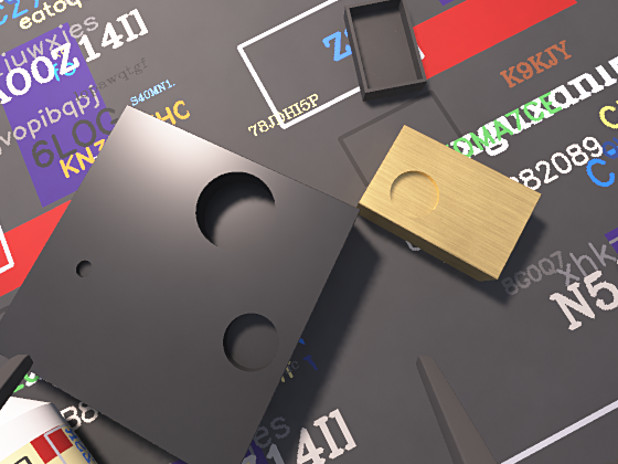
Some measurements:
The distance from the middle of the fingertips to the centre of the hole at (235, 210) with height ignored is 3 inches.
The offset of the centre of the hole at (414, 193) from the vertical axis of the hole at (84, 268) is 8 inches.
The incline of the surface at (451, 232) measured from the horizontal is 0°.
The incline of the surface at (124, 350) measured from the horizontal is 0°.
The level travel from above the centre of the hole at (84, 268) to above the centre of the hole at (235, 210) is 4 inches.
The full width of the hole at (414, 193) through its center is 1 inch.
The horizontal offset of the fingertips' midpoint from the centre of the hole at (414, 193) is 5 inches.
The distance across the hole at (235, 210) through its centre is 2 inches.
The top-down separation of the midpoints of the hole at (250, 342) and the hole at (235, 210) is 3 inches.
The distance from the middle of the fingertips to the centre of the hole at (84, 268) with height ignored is 4 inches.
